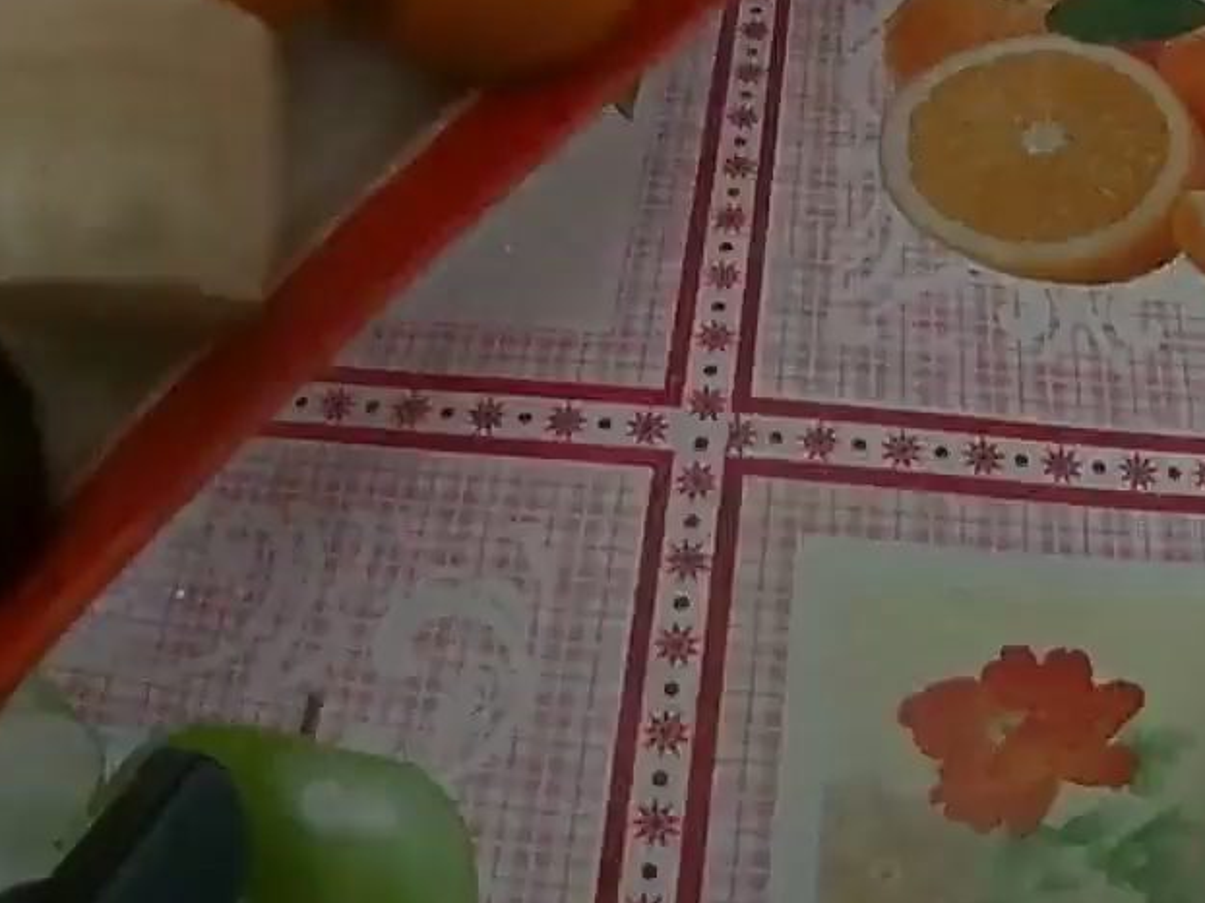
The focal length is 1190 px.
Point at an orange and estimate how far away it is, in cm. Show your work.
Pixel: (1052, 159)
Edge pixels: (887, 121), (1187, 191)
Size in pixels = √((1187 - 887)² + (191 - 121)²) = 308 px
Physical size ≈ 4.3 cm
Distance from the camera = focal length × physical size / size in pixels = 1190 × 4.3 / 308 = 16.6 cm
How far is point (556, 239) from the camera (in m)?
0.148
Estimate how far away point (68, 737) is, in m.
0.113
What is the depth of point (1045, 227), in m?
0.150
